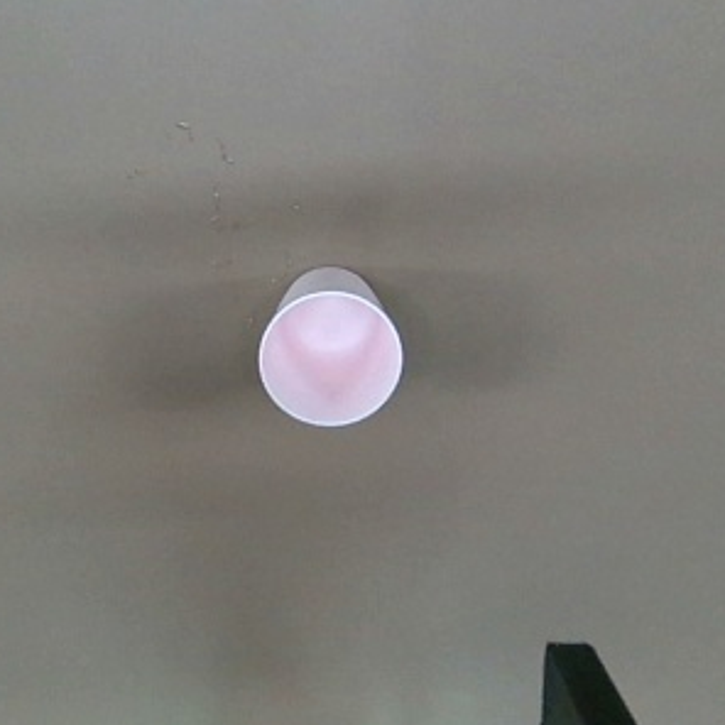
The pink cup measures 0.078 m across.
From the viewpoint of this photo, the pink cup is 0.550 m away.
